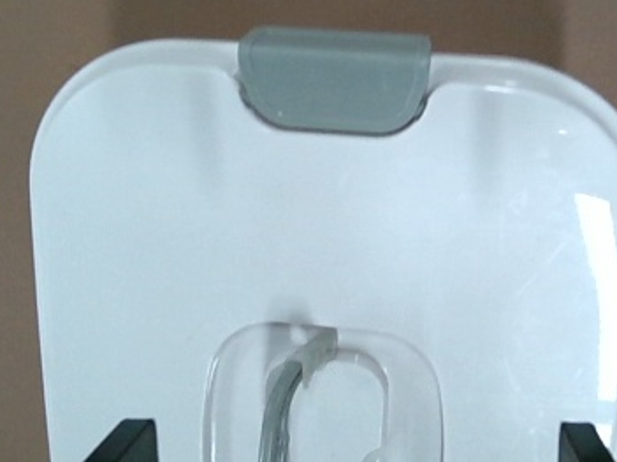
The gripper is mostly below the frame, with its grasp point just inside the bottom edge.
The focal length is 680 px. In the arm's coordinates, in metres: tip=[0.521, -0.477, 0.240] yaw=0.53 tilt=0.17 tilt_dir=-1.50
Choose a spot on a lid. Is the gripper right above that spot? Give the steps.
Lid: pixel (398, 288)
Spot straight below the gripper: (392, 307)
Gap right in the picture ≈ 0.002 m
Gap up in the picture ≈ 0.007 m
Picture right, in the arm's axes = (cos(yaw), sin(yaw)) = (cos(0.53), sin(0.53)) = (0.863, 0.506)
Picture up, in the arm's axes = (-sin(yaw), cos(yaw)) = (-0.506, 0.863)
Move = gap right × picture right + gap up × picture up = 0.002 × (0.863, 0.506) + 0.007 × (-0.506, 0.863) = (-0.002, 0.007) m
Goal = tip + move = (0.521, -0.477) + (-0.002, 0.007) = (0.519, -0.470) m
Distance to move = √((-0.002)² + 0.007²) = 0.007 m
Lined up (within 0.02 m)? 0.007 < 0.02, so yes
